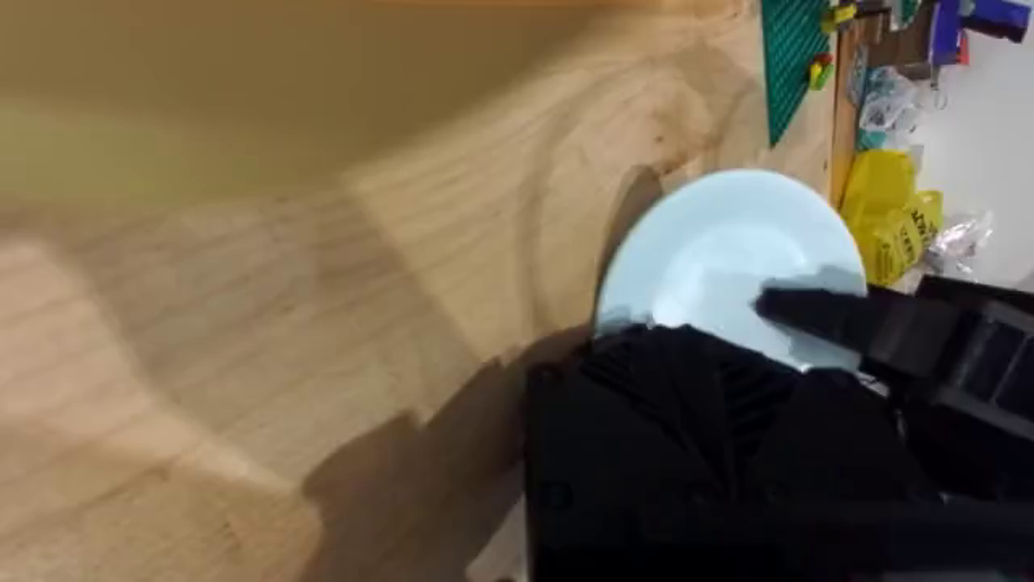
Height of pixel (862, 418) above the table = 0.084 m
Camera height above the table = 0.096 m
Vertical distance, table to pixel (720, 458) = 0.065 m
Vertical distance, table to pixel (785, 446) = 0.074 m
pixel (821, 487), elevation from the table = 0.082 m
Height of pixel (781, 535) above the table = 0.080 m
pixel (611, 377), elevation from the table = 0.038 m
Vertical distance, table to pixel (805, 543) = 0.083 m
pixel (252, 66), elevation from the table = 0.000 m
